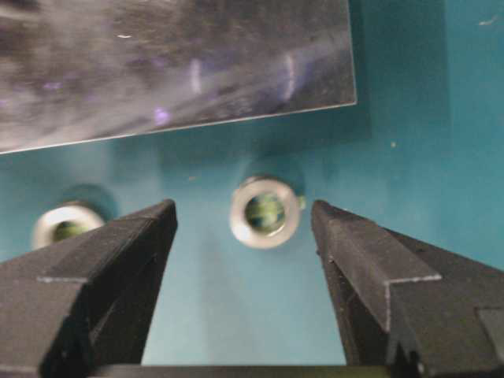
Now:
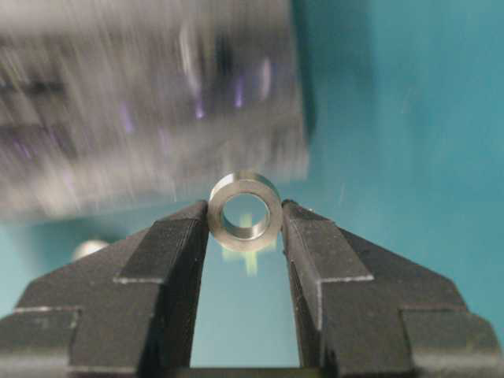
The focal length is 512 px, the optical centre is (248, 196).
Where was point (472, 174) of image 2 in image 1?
out of view
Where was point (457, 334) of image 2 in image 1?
on the gripper
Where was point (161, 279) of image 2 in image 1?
on the gripper
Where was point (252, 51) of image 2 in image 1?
out of view
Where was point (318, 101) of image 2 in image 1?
[368, 21]
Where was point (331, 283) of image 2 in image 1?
on the gripper
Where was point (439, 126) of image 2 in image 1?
out of view
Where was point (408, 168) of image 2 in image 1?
[484, 117]
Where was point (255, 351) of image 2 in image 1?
[272, 354]
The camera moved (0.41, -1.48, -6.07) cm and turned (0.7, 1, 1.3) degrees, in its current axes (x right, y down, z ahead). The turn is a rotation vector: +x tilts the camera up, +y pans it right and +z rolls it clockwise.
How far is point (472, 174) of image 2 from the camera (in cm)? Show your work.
In image 1: out of view, so can't triangulate
Depth by eye ≈ 24.9 cm
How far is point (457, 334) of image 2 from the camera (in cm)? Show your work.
In image 1: it moves with the camera, so can't triangulate
Depth by eye ≈ 7.8 cm
